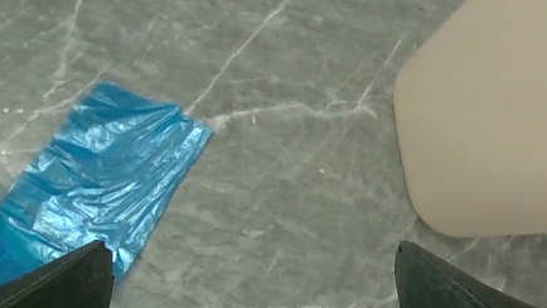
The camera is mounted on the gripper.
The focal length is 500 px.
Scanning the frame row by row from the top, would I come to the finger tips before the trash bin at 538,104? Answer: No.
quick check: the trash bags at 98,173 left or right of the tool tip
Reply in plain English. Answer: With the gripper as reference, the trash bags at 98,173 sits to the left.
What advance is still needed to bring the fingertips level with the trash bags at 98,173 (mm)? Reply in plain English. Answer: The trash bags at 98,173 lies ahead of the gripper tips, along the gripper axis, by 191 mm.
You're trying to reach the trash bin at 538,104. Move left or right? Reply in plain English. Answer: Measured against the claw, the trash bin at 538,104 lies right.
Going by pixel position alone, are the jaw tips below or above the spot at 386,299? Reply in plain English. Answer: In the shot, the jaw tips are above the spot at 386,299.
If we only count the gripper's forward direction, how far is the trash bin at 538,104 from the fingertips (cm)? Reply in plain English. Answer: Along the tool axis, the trash bin at 538,104 sits beyond the tool tip by 13.5 cm.
